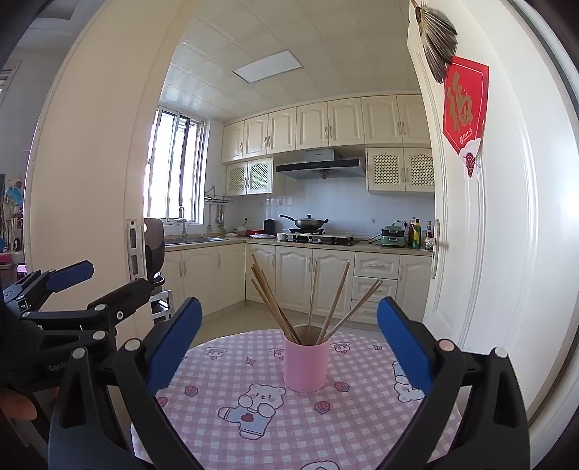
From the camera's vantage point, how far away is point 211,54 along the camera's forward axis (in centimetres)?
126.4

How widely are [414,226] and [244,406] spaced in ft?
6.385

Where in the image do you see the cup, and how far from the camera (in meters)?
(306, 363), 0.322 meters

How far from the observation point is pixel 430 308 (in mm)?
774

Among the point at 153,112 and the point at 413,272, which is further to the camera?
the point at 413,272

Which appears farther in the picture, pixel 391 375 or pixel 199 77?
pixel 199 77

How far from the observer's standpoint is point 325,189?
8.304ft

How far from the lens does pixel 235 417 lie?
0.254 m

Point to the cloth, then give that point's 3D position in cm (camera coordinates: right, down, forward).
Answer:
[300,427], at (1.8, 28.6, 24.1)

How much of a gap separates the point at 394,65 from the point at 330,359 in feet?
6.740

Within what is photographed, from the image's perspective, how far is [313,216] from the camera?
8.559 feet

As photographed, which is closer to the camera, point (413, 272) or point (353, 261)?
point (413, 272)

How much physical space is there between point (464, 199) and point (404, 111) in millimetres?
1709

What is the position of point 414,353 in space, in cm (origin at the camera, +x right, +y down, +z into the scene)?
(5.3, 5.0, 7.4)

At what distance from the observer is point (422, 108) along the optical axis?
1.613m

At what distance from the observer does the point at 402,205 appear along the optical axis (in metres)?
2.124

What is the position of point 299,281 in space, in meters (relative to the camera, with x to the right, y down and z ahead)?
(0.106, 0.450, 2.159)

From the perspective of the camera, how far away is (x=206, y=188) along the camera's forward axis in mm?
2597

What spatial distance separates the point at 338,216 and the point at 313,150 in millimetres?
784
